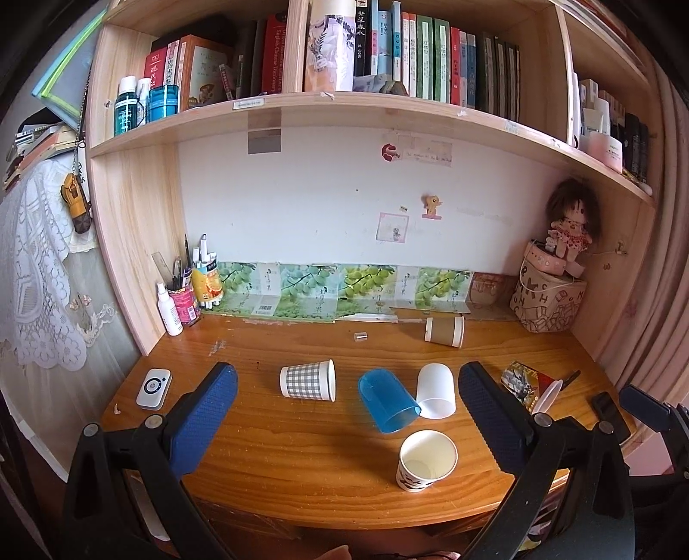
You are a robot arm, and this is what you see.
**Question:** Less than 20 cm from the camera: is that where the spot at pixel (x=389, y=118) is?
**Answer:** no

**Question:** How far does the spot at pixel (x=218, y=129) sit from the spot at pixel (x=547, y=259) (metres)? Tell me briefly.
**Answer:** The distance from the spot at pixel (x=547, y=259) to the spot at pixel (x=218, y=129) is 0.814 m.

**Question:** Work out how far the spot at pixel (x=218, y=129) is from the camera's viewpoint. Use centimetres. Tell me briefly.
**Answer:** Along the camera's viewing axis, the spot at pixel (x=218, y=129) is 40.3 cm out.

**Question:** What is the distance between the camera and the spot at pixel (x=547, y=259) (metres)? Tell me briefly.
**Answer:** Looking through the camera, the spot at pixel (x=547, y=259) is about 0.537 m away.

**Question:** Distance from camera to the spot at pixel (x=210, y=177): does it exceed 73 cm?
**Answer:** no

